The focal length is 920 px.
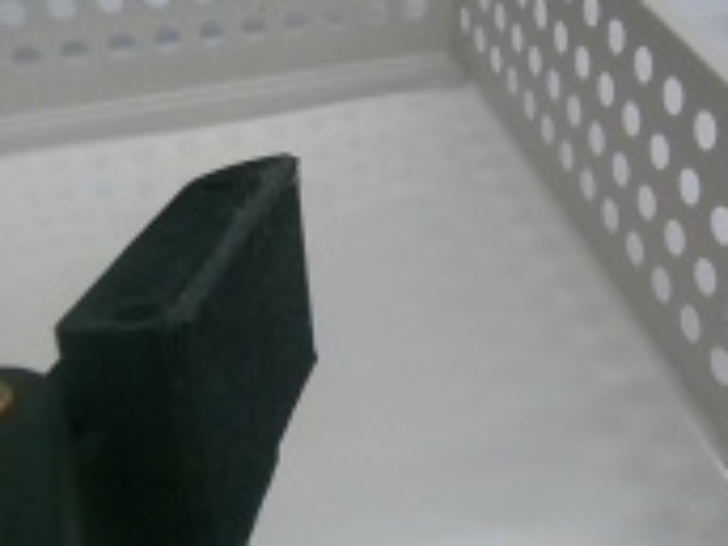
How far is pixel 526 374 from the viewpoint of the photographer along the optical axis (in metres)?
0.239

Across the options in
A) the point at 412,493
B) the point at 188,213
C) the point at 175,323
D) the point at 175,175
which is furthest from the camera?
the point at 175,175

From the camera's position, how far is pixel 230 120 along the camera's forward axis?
1.083 ft

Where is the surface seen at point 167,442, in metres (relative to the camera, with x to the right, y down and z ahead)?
(-0.016, 0.014, 0.080)

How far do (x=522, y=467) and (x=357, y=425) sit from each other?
1.66 inches

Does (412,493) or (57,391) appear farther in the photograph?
(412,493)

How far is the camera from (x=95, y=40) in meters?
0.323

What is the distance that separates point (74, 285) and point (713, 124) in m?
0.178

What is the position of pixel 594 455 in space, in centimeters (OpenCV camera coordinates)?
(5.6, 4.5, 21.8)

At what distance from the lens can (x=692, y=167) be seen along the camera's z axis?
20.7 centimetres

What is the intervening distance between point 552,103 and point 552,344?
7.8 cm

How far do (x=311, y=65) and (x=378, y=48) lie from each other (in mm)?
26

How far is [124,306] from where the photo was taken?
8.1 cm

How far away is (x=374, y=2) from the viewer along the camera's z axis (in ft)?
1.109

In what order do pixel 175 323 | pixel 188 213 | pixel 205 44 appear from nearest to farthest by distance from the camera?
pixel 175 323, pixel 188 213, pixel 205 44

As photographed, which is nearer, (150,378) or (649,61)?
(150,378)

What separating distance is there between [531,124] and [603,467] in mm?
125

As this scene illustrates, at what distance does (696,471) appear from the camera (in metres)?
0.212

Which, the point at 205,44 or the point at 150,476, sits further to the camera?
the point at 205,44

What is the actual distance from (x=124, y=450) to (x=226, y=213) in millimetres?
27

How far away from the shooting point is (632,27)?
0.729 ft

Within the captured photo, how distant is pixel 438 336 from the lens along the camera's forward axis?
25.0 centimetres

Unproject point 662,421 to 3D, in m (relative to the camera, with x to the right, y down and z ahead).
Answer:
(0.076, 0.038, 0.224)
